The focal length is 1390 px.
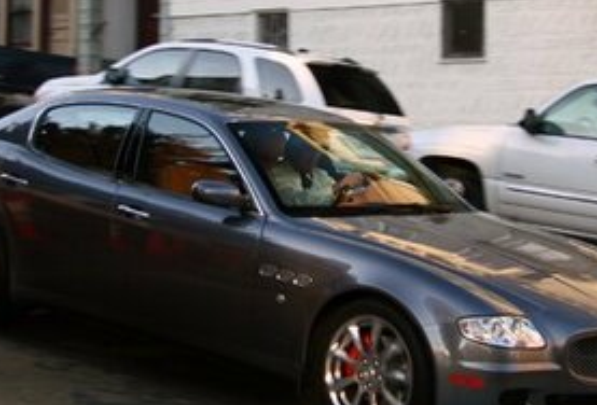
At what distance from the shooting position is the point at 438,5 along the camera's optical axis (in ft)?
67.9

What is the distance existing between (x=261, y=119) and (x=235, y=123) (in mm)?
189

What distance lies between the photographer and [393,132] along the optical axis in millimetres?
12503

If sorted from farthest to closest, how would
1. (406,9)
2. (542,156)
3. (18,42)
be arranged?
(18,42) > (406,9) > (542,156)

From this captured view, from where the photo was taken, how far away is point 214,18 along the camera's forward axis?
23988mm

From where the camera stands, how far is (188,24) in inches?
965

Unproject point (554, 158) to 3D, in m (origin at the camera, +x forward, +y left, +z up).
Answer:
(11.91, -2.22, 0.38)

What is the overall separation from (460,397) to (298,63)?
23.3ft

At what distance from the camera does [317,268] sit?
21.2ft

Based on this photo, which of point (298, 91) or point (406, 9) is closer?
point (298, 91)

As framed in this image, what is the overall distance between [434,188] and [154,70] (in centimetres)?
671

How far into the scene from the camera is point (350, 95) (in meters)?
12.9

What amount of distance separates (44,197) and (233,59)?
5.46 m

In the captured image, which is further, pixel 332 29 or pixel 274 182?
pixel 332 29

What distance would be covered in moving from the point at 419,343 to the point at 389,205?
1268 mm

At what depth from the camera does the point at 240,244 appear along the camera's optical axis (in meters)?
6.79

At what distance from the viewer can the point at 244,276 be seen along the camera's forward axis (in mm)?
6742

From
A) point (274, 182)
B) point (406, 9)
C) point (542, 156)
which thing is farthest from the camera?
point (406, 9)

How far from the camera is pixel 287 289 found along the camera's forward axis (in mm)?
6576

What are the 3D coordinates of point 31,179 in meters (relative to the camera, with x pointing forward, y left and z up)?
(7.97, 1.52, 0.13)

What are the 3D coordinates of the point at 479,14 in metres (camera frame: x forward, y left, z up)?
(20.25, -2.67, 2.78)

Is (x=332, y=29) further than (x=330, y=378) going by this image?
Yes

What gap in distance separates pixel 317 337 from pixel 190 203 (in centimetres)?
109
